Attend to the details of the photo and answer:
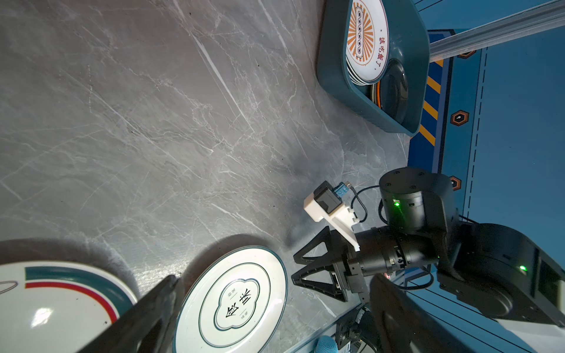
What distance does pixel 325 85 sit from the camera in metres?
0.355

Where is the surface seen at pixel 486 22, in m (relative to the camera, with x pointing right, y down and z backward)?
(0.600, -0.399, -0.562)

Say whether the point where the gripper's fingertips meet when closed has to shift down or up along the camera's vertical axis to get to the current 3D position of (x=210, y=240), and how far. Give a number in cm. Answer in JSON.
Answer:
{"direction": "down", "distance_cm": 3.6}

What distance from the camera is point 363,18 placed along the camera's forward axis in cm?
39.8

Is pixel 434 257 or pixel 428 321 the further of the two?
pixel 434 257

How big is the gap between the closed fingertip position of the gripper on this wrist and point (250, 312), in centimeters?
27.8

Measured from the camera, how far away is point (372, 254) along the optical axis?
0.267 m

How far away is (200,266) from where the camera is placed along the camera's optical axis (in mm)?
268

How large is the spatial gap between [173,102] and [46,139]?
0.112 m

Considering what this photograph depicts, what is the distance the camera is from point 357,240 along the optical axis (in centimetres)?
28.4

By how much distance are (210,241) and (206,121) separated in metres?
0.150

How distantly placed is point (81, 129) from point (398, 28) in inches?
24.78

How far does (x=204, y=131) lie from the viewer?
25.4 cm

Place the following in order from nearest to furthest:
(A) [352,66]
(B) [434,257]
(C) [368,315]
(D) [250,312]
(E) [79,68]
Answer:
1. (E) [79,68]
2. (B) [434,257]
3. (D) [250,312]
4. (A) [352,66]
5. (C) [368,315]

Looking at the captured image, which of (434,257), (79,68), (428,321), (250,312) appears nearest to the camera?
(428,321)

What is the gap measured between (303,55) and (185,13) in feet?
0.627

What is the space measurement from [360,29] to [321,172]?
0.277 meters

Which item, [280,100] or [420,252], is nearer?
[420,252]

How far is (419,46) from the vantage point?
1.661ft

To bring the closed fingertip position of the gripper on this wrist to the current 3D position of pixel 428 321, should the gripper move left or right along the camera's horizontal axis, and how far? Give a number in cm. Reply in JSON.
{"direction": "right", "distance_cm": 5.2}

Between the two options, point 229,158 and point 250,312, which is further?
point 250,312

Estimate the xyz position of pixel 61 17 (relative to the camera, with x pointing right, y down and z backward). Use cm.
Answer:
(-18.6, -12.8, -17.2)

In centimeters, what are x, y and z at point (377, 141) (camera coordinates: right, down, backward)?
(27.1, -8.0, -52.7)

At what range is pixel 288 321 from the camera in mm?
381

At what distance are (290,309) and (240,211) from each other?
226mm

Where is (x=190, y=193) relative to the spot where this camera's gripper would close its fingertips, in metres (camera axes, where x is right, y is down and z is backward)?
(-0.107, -0.027, -0.156)

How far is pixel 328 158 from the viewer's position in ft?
1.348
